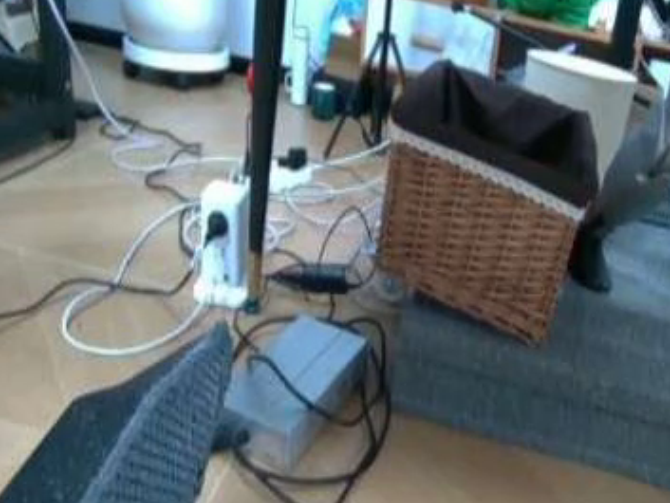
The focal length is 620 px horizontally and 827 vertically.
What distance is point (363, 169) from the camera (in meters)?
1.912

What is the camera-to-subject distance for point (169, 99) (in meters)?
2.329

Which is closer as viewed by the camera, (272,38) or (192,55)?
(272,38)

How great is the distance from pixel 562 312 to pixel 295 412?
0.490m

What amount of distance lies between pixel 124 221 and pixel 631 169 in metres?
1.071

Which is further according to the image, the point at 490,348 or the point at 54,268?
the point at 54,268

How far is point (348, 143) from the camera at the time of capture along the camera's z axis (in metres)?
2.131

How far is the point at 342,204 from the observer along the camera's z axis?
1.686 m

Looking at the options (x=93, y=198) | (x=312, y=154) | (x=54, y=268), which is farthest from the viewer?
(x=312, y=154)

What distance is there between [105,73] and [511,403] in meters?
2.072

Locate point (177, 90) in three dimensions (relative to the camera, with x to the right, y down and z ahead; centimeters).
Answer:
(-56.3, -43.9, 244.1)

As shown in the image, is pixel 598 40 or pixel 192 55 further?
pixel 192 55

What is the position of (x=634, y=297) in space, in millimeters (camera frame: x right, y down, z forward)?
(579, 62, 1111)

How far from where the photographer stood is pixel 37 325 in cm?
109.6

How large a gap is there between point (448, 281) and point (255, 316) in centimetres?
39.8

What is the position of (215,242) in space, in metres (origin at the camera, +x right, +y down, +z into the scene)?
(-0.211, -0.010, 1.179)

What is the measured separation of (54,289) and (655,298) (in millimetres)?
1117

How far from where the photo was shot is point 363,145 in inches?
83.48

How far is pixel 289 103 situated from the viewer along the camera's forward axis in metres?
2.483

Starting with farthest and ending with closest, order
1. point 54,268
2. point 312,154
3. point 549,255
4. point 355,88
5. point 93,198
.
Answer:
point 355,88
point 312,154
point 93,198
point 54,268
point 549,255

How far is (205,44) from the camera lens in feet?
8.108

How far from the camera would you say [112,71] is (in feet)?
8.446

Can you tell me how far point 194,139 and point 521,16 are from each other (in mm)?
1151
